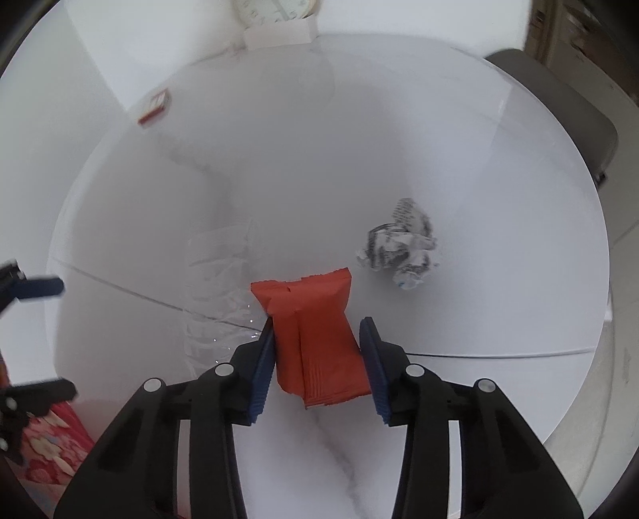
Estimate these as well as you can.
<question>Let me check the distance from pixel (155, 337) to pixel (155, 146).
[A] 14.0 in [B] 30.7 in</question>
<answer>A</answer>
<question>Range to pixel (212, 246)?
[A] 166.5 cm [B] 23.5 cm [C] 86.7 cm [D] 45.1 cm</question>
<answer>B</answer>
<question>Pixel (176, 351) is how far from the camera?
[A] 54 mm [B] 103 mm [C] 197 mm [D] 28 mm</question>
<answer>C</answer>
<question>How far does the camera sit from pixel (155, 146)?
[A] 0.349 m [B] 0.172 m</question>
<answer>A</answer>
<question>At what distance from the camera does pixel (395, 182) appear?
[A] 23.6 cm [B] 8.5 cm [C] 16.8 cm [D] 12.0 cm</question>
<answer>A</answer>
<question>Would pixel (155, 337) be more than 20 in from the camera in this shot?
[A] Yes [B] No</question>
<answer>B</answer>
